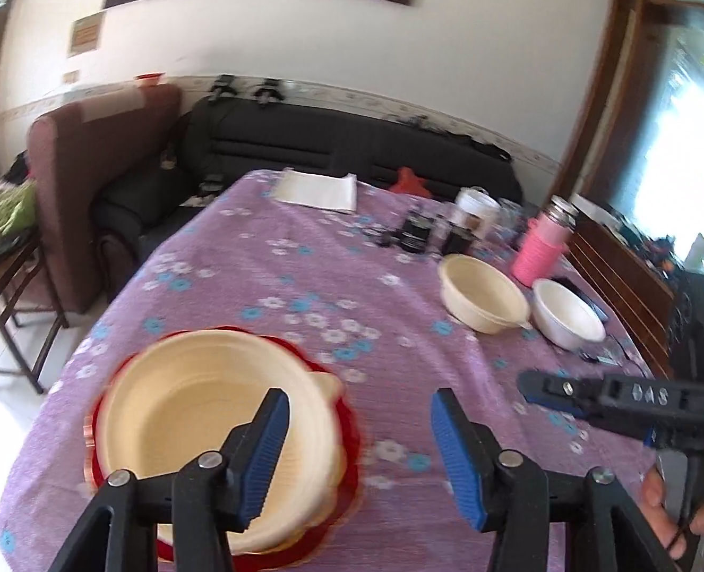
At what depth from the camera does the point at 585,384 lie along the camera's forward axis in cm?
14.4

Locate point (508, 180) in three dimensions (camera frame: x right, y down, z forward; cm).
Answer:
(85.1, -59.3, 157.9)

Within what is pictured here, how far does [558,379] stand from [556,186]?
1839 millimetres

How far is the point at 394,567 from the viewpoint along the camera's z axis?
0.166 meters

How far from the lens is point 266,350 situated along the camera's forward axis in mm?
208

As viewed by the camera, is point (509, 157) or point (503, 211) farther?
point (509, 157)

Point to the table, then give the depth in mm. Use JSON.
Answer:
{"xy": [267, 250], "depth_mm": 472}

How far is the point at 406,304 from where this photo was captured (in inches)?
17.30

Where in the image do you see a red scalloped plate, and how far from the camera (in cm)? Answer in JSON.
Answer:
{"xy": [309, 547], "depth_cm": 14.4}

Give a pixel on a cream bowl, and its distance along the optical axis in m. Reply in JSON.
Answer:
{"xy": [192, 420], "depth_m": 0.191}

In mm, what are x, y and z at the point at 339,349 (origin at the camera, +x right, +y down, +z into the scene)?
(-13, 68, 345)

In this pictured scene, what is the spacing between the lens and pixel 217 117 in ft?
4.491

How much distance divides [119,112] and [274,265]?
1244 mm

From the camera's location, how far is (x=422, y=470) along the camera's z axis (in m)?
0.243

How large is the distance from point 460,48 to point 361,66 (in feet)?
1.848

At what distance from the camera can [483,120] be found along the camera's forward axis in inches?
63.08

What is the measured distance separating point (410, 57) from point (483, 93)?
0.456 meters

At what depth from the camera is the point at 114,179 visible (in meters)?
1.098

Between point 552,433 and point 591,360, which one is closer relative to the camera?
point 552,433

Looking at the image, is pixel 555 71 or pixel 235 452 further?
pixel 555 71
